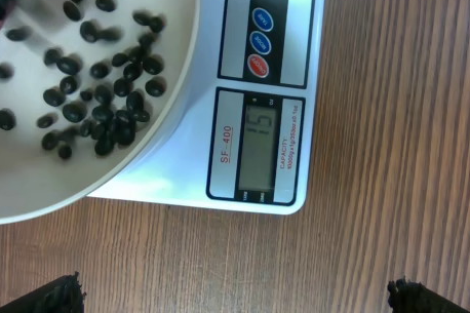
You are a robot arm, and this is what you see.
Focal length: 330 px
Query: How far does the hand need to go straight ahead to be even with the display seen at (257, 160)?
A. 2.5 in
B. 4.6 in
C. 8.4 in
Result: B.
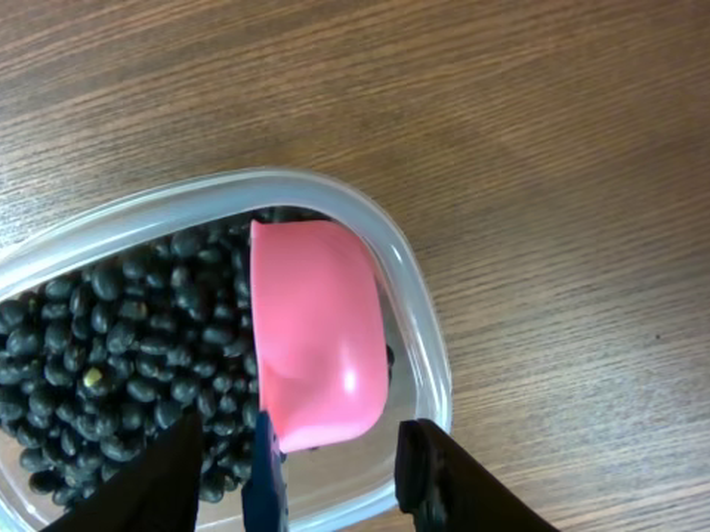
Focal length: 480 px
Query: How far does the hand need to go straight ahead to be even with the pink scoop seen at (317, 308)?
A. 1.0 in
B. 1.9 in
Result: B.
